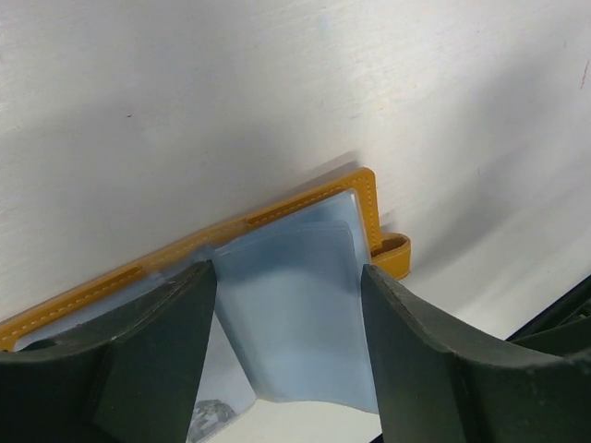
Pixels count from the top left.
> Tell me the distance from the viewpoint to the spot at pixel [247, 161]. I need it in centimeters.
Around 15.3 cm.
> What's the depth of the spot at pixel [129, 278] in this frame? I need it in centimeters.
Around 14.7 cm.
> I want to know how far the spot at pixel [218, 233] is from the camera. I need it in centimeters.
Around 15.8 cm.
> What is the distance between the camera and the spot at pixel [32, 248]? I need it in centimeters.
Around 12.8 cm.
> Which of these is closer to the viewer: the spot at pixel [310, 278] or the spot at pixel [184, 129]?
The spot at pixel [184, 129].
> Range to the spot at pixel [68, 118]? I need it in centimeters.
Around 11.9 cm.
